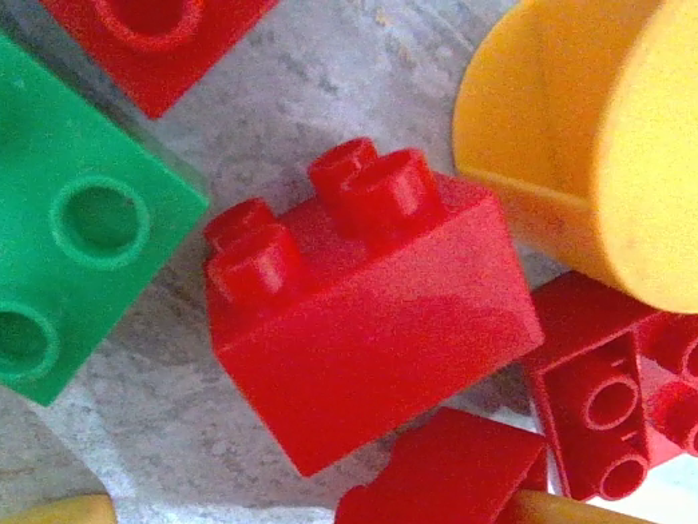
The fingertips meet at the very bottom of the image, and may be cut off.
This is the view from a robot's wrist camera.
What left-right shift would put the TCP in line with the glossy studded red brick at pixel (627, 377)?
5.0 cm right

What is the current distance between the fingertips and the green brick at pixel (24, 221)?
Around 6.8 cm

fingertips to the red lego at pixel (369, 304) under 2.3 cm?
No

